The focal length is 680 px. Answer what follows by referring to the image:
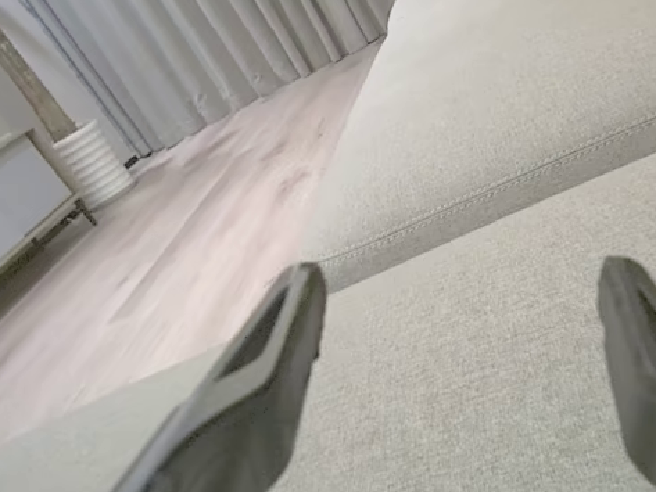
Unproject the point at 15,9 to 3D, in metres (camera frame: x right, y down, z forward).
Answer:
(-1.617, -1.250, 3.872)

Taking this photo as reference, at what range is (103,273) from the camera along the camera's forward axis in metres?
2.47

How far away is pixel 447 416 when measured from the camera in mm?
302

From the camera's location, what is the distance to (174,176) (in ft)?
10.66

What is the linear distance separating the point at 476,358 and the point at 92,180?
3343 mm

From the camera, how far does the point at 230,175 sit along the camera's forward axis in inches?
107.10

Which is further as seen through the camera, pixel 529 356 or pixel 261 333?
pixel 529 356

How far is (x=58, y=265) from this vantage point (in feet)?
9.65

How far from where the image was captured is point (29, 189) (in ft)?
9.75

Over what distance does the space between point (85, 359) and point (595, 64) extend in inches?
61.09

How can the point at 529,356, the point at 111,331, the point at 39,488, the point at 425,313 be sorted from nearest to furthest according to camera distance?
the point at 529,356, the point at 425,313, the point at 39,488, the point at 111,331

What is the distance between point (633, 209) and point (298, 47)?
3.56 m

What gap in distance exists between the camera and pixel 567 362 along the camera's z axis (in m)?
0.29

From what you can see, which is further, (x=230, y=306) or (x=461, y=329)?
(x=230, y=306)

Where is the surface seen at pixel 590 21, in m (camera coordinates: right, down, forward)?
(0.293, -0.254, 0.728)

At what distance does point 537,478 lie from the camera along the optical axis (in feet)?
0.81

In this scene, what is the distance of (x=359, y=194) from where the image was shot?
27.17 inches

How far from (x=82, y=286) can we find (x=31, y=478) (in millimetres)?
2046

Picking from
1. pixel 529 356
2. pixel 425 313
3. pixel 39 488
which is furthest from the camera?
pixel 39 488

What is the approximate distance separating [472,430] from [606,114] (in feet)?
1.25

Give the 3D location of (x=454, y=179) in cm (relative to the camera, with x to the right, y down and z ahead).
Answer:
(11.5, -6.1, 61.8)

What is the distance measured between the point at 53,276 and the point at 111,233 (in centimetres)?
27.3

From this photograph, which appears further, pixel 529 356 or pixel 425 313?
pixel 425 313
